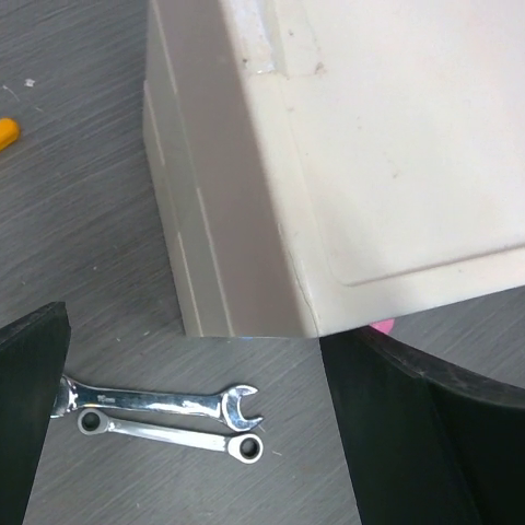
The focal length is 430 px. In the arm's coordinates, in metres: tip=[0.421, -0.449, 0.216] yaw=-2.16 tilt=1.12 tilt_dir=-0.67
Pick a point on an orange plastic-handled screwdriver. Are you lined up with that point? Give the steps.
Orange plastic-handled screwdriver: at (1, 133)
Spot straight below the gripper: (154, 341)
Offset right in the picture ≈ -0.124 m
Offset up in the picture ≈ 0.151 m
Picture right, in the arm's axes = (cos(yaw), sin(yaw)) = (cos(-2.16), sin(-2.16)) = (-0.556, -0.831)
Picture up, in the arm's axes = (-sin(yaw), cos(yaw)) = (0.831, -0.556)
Move = offset right · picture right + offset up · picture up = -0.124 · (-0.556, -0.831) + 0.151 · (0.831, -0.556) = (0.194, 0.019) m
Goal = tip + move = (0.421, -0.449) + (0.194, 0.019) = (0.615, -0.430) m
Length of the move = √(0.194² + 0.019²) = 0.195 m
Lined up (within 0.02 m)? 0.195 ≥ 0.02, so no
